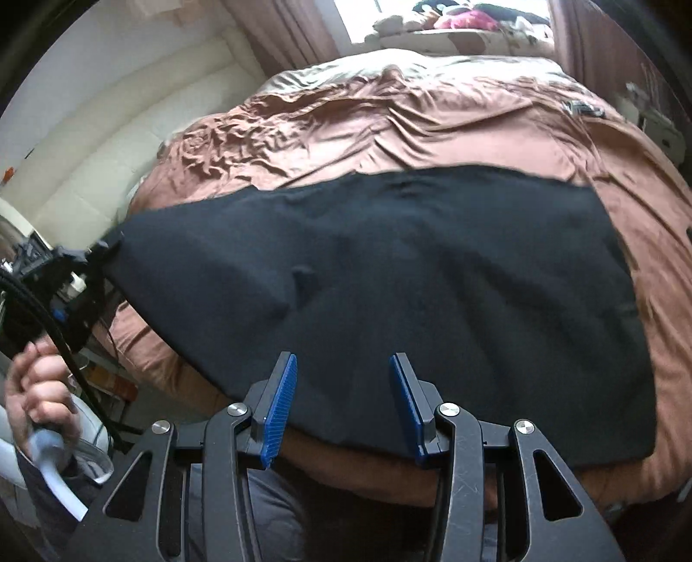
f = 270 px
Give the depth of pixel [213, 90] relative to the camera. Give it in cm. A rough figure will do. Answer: 116
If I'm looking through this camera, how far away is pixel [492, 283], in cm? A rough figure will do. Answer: 19
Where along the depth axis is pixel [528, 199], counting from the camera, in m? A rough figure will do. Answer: 0.24
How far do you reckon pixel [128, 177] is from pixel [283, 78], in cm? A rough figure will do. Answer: 88
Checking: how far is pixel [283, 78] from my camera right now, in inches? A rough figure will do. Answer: 41
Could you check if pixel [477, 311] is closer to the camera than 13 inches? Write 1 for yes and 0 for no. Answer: 1
